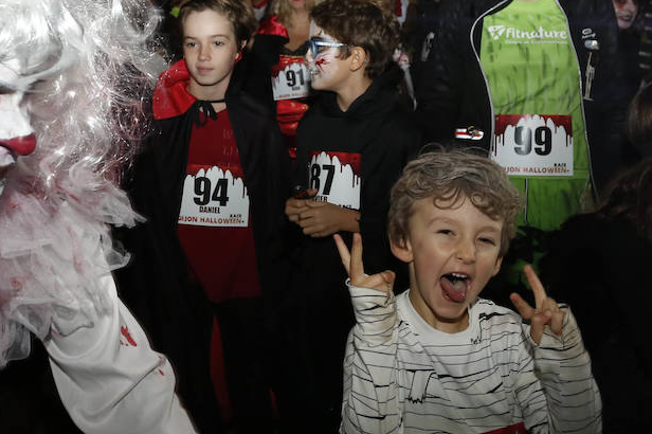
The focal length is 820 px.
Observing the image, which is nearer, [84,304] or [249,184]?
[84,304]

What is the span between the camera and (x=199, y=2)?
12.1 ft

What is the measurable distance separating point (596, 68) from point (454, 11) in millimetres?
650

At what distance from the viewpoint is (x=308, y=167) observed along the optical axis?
12.2 ft

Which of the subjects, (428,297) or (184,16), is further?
(184,16)

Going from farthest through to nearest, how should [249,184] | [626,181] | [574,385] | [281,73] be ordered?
[281,73]
[249,184]
[626,181]
[574,385]

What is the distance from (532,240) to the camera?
11.9ft

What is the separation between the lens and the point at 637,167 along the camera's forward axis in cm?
290

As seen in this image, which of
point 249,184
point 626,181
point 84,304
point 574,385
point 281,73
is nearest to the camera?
point 84,304

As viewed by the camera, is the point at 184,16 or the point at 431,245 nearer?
the point at 431,245

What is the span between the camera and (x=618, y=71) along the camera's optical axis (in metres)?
3.77

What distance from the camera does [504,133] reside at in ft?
12.1

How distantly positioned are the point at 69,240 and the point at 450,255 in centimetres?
112

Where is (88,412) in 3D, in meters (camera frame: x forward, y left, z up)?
(1.72, 0.51, -0.42)

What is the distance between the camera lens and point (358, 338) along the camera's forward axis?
7.45ft

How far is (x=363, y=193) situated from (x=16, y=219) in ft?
6.82

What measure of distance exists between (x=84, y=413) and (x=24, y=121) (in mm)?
645

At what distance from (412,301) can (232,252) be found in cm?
128

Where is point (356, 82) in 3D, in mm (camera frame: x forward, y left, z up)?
(3746, -128, 611)

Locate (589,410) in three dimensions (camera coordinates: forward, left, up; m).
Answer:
(2.29, -0.66, -0.49)

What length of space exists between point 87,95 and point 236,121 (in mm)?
1898

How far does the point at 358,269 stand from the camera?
90.8 inches

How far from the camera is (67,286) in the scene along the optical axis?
5.49 ft
